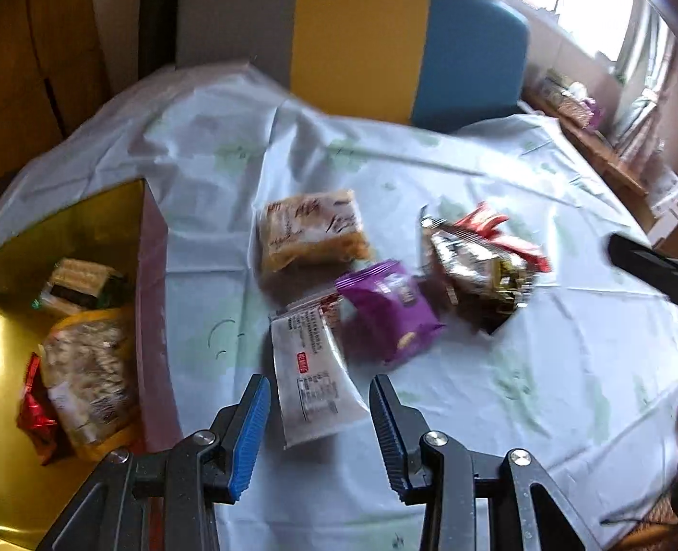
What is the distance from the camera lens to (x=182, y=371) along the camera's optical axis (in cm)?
15.6

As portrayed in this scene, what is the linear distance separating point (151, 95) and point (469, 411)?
2.429ft

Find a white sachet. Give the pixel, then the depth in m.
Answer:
(312,376), 0.153 m

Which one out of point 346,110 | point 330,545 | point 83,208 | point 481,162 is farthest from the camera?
point 346,110

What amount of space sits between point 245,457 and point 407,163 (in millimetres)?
329

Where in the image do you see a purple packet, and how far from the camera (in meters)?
[388, 314], 0.167 meters

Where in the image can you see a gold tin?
[0,486]

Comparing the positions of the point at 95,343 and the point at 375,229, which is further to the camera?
the point at 375,229

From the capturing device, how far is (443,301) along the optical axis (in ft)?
0.70

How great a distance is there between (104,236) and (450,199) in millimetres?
348

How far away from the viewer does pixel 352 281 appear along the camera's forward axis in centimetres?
17.5

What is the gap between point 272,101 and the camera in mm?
419

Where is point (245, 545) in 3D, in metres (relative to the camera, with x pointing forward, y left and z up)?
(0.104, 0.049, -0.145)

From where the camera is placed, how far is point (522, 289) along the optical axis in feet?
0.65

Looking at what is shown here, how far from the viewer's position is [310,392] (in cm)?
14.8

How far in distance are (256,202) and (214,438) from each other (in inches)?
8.33

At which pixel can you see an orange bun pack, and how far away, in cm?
(312, 230), 20.8 cm

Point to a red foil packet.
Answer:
(36,414)

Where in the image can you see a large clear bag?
(86,376)

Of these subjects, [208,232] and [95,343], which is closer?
[95,343]

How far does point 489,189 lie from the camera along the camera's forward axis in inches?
12.84

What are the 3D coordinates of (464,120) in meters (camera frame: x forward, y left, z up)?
(0.809, -0.414, 0.512)

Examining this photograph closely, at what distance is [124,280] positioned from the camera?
0.17 m
